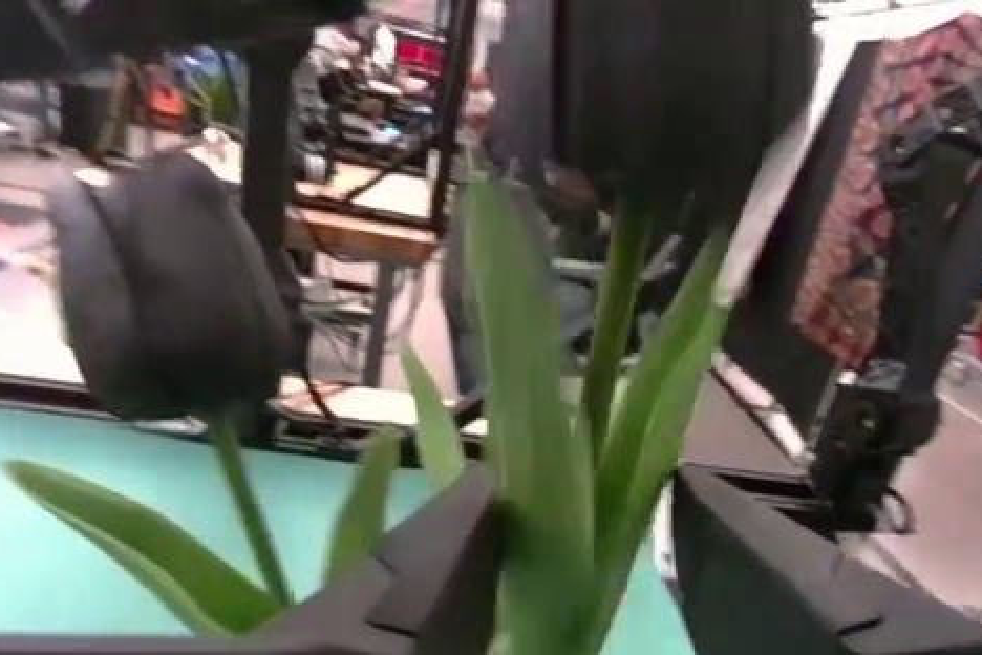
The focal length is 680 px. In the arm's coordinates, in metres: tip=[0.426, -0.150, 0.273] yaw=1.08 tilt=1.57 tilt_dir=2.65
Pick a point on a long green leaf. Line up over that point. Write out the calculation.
Long green leaf: at (194, 580)
Where the gripper would land: (593, 502)
Gap right in the picture ≈ -0.069 m
Gap up in the picture ≈ 0.015 m (as if seen from straight overhead; perspective puts the point's pixel below the landing spot)
Picture right, in the arm's axes = (cos(yaw), sin(yaw)) = (cos(1.08), sin(1.08)) = (0.471, 0.882)
Picture up, in the arm's axes = (-sin(yaw), cos(yaw)) = (-0.882, 0.471)
Move = gap right * picture right + gap up * picture up = -0.069 * (0.471, 0.882) + 0.015 * (-0.882, 0.471) = (-0.046, -0.054) m
Target = tip + move = (0.426, -0.150) + (-0.046, -0.054) = (0.380, -0.204) m
Distance to move = sqrt((-0.046)^2 + (-0.054)^2) = 0.071 m
Lined up to begin with (within 0.02 m)? 0.071 >= 0.02, so no
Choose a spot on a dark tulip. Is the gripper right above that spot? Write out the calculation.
Dark tulip: at (175, 313)
Where the gripper would land: (593, 502)
Gap right in the picture ≈ -0.070 m
Gap up in the picture ≈ 0.007 m
Picture right, in the arm's axes = (cos(yaw), sin(yaw)) = (cos(1.08), sin(1.08)) = (0.471, 0.882)
Picture up, in the arm's axes = (-sin(yaw), cos(yaw)) = (-0.882, 0.471)
Move = gap right * picture right + gap up * picture up = -0.070 * (0.471, 0.882) + 0.007 * (-0.882, 0.471) = (-0.039, -0.058) m
Target = tip + move = (0.426, -0.150) + (-0.039, -0.058) = (0.387, -0.208) m
Distance to move = sqrt((-0.039)^2 + (-0.058)^2) = 0.070 m
Lined up (within 0.02 m)? 0.070 >= 0.02, so no
